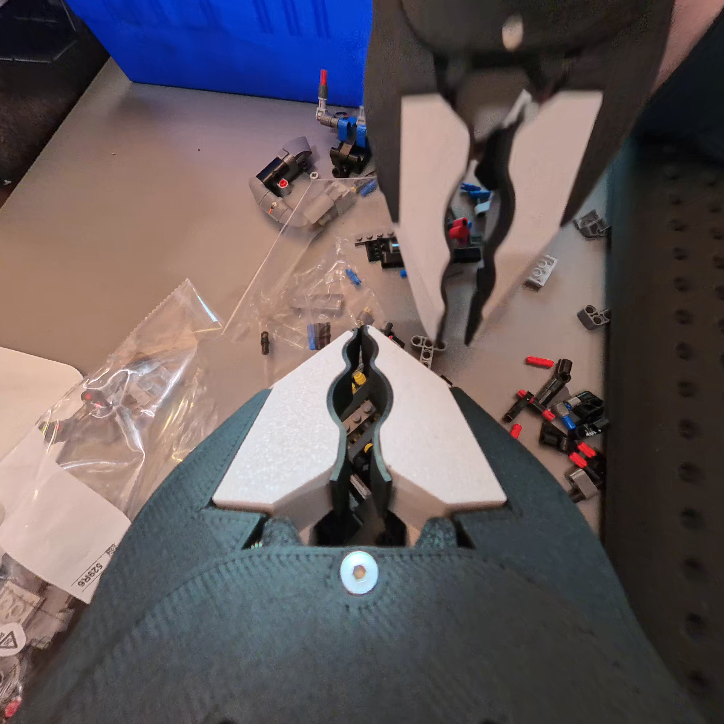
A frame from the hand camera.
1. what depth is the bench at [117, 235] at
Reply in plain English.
I'd estimate 25.5 cm.
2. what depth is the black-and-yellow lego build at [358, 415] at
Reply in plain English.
I'd estimate 18.0 cm.
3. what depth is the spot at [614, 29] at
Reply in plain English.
I'd estimate 9.0 cm.
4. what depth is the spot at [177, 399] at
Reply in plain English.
I'd estimate 20.2 cm.
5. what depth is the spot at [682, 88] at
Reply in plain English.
I'd estimate 18.0 cm.
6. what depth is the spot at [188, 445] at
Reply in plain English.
I'd estimate 19.4 cm.
